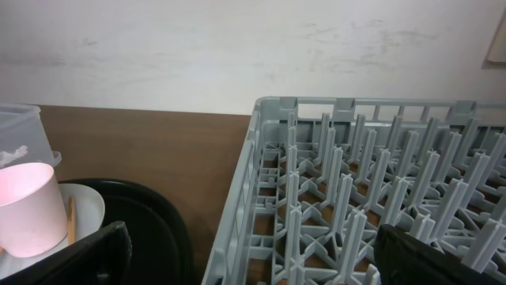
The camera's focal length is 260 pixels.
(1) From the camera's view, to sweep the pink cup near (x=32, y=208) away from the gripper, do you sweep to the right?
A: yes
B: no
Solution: B
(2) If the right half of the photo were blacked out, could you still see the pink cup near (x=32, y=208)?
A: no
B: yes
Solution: B
